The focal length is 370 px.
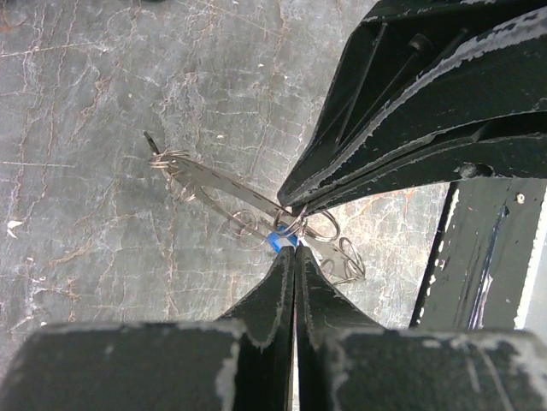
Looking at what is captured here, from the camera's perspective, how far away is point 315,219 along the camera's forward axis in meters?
0.32

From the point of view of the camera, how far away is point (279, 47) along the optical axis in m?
0.33

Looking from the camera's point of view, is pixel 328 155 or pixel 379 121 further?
pixel 328 155

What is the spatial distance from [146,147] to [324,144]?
0.19m

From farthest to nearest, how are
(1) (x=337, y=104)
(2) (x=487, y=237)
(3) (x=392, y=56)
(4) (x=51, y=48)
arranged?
(2) (x=487, y=237), (4) (x=51, y=48), (1) (x=337, y=104), (3) (x=392, y=56)

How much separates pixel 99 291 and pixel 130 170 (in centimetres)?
9.1

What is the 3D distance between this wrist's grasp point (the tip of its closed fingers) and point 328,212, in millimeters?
179

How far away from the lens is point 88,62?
0.29m

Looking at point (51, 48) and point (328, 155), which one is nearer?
point (328, 155)

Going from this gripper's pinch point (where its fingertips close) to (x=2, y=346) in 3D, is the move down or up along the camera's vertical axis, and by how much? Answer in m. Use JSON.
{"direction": "down", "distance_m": 0.076}

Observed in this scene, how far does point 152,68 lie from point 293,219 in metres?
0.21

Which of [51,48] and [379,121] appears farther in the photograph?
[51,48]

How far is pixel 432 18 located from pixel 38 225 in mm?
279

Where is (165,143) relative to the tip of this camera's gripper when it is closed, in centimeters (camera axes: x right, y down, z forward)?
(-9.3, -6.8, 14.7)

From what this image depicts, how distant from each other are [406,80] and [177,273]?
0.23 m

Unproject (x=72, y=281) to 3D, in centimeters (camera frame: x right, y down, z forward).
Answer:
(-14.3, 5.4, 27.4)

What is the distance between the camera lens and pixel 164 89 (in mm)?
299

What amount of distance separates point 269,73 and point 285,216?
201 mm

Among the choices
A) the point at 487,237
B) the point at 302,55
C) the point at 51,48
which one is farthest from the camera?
the point at 487,237

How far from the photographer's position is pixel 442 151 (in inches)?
4.05

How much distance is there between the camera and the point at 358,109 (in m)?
0.13

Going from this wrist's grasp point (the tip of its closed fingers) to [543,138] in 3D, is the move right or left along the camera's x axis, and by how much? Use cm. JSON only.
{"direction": "right", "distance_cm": 5.2}

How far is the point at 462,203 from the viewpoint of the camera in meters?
0.36

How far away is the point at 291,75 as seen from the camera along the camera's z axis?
32.7 centimetres

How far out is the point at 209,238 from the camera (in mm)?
299

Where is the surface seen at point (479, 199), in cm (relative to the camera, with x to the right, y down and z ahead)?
(21.3, -0.7, 36.7)

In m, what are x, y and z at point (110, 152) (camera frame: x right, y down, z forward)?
(-0.122, -0.039, 0.286)
